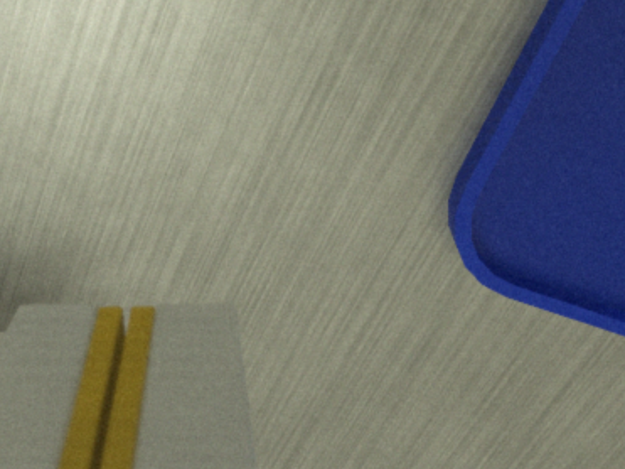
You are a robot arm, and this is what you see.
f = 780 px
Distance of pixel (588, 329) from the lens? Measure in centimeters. 24.9 cm.
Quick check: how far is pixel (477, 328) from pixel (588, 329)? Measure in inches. ~1.3 in
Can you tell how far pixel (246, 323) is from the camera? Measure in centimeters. Close to 24.4 cm.
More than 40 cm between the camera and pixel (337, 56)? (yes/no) No
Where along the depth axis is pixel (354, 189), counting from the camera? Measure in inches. That's 8.8 in.
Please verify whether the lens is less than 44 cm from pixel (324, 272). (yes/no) Yes
